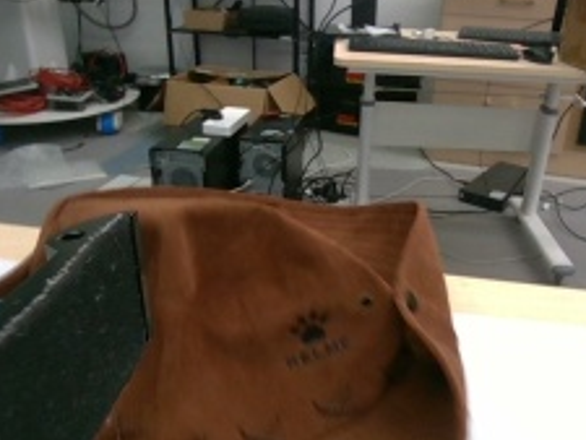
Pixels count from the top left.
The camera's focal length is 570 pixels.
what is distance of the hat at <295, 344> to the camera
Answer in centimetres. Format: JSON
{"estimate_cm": 29.8}

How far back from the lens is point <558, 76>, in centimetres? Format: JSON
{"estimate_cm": 131.3}

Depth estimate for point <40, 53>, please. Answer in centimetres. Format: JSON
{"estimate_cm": 291.4}

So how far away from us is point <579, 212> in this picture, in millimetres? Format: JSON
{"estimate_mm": 2208}

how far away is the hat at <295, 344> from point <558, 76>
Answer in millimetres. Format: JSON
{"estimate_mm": 1268}

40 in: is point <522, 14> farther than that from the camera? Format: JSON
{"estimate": true}

